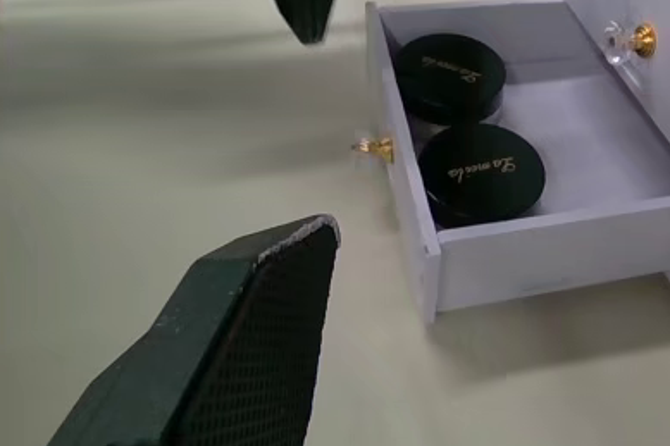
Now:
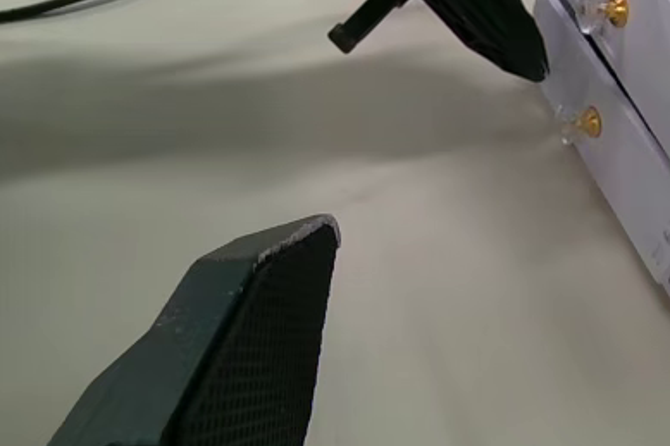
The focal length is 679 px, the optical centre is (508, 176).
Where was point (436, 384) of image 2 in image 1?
[469, 400]
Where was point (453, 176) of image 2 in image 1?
hidden
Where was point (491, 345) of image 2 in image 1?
[520, 360]
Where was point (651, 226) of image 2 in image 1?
out of view
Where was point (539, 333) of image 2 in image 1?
[566, 347]
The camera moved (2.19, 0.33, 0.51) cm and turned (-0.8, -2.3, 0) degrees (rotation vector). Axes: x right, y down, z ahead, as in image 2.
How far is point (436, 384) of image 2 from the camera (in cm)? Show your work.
Match in image 1: (469, 400)
Lens distortion: small
With the camera's turn undone = (469, 400) rotated by (0.8, 2.3, 0) degrees = (496, 389)
Disparity in x = 496 - 436 = 60 px
Pixels from centre = 496 - 508 = -12 px
Depth = (focal length * move right - pixels from centre * move ahead) / disparity = (679 * 2.19 - (-12) * 0.51) / 60 = (1487.01 - (-6.12)) / 60 = 1493.13 / 60 = 24.9 cm
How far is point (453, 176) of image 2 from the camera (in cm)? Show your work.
Match in image 1: hidden, so can't triangulate
Depth ~ 31.0 cm
